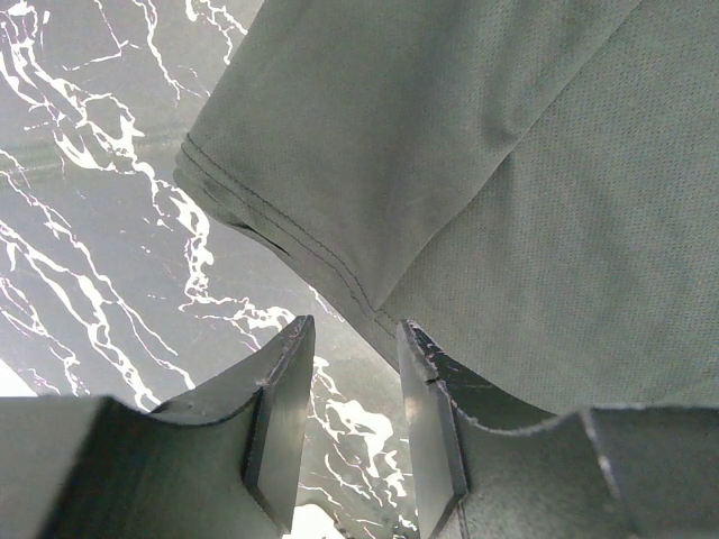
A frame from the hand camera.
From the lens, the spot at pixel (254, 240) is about 0.220 meters away.
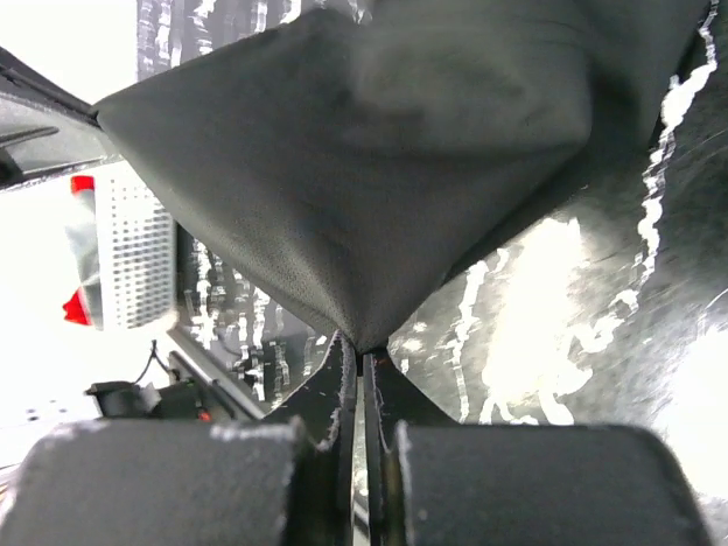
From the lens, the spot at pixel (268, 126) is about 0.218 meters away.
